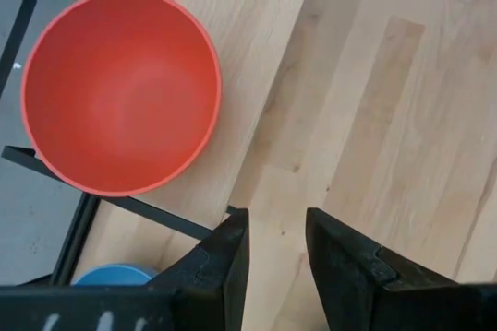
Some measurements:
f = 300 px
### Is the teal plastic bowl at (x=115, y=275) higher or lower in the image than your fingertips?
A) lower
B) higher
A

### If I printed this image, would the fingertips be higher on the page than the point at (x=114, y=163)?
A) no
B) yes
A

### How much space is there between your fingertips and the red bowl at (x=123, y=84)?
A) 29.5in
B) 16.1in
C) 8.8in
C

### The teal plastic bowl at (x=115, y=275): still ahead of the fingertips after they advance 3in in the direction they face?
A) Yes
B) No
A

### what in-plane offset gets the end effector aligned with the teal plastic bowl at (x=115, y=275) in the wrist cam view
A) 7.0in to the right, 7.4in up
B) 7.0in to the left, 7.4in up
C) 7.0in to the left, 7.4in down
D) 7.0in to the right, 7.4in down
C

